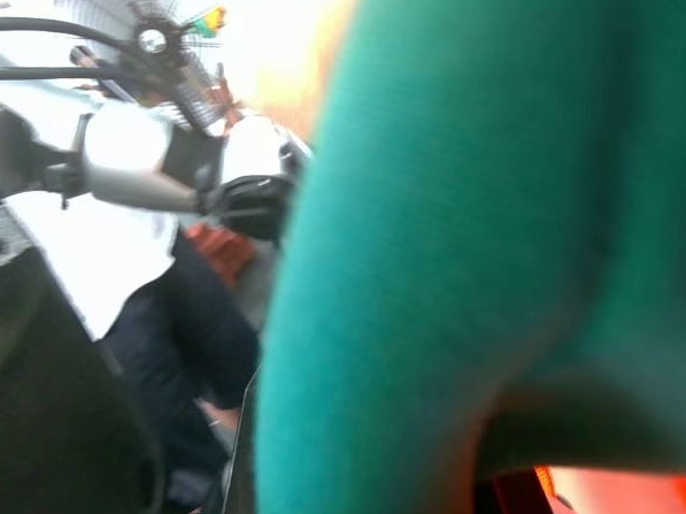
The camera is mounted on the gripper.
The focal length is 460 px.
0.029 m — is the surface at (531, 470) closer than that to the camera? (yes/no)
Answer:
no
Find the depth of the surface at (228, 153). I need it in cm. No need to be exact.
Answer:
about 29 cm
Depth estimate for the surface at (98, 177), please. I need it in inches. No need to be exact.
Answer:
about 11 in
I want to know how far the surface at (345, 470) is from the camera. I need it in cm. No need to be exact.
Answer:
about 5 cm
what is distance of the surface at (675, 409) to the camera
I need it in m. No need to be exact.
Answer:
about 0.06 m
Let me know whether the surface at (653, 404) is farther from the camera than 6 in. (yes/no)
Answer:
no
